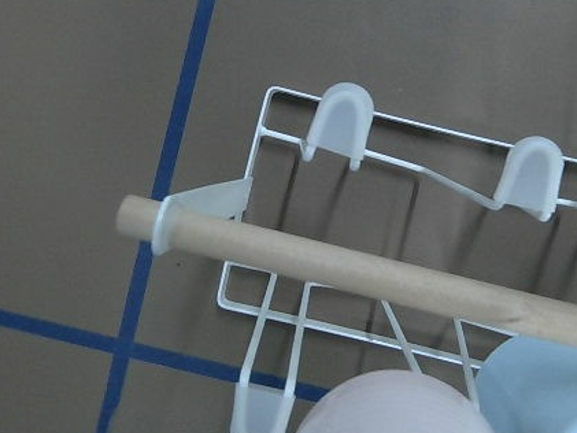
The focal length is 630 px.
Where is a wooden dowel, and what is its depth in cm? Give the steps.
Position in the image: (363, 274)
Endpoints: (472, 321), (482, 283)
Apparent span = sqrt((482 - 472)**2 + (321 - 283)**2) = 39 px
Real span ~ 1.3 cm
Depth = focal length * real span / apparent span = 630 * 1.3 / 39 = 21.0 cm
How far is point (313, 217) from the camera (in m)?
0.375
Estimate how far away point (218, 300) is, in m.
0.367
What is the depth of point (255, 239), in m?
0.204
